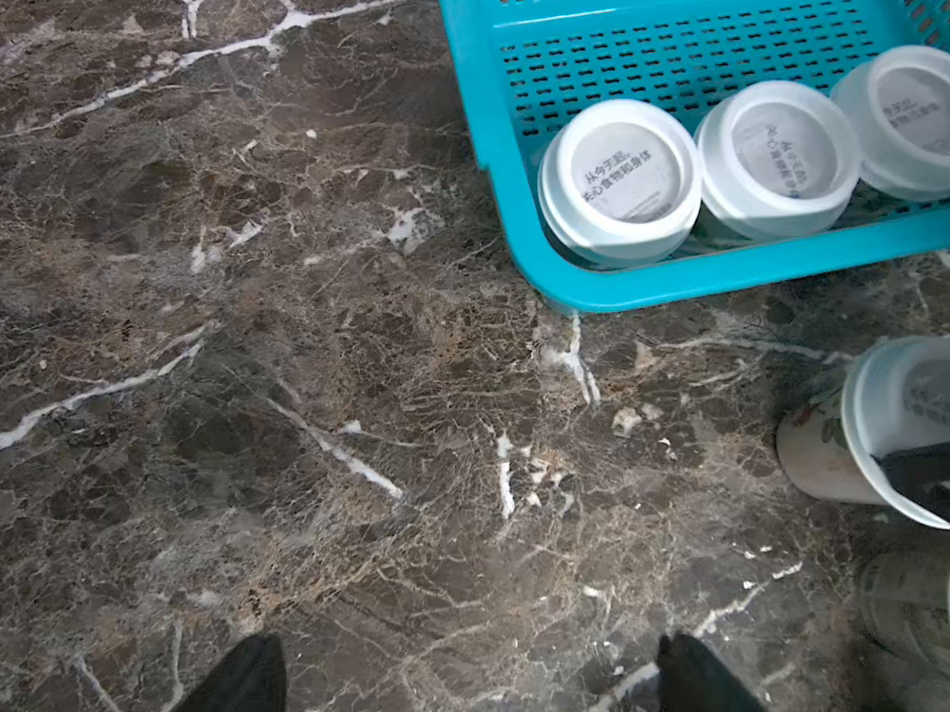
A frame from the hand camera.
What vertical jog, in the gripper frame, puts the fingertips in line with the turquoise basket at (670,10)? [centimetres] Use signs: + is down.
-13.0
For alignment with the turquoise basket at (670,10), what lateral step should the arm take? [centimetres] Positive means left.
-13.6
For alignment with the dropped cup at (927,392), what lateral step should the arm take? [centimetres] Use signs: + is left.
-17.7
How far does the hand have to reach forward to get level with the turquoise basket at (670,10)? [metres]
0.351
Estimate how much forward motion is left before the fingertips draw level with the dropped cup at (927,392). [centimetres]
11.2
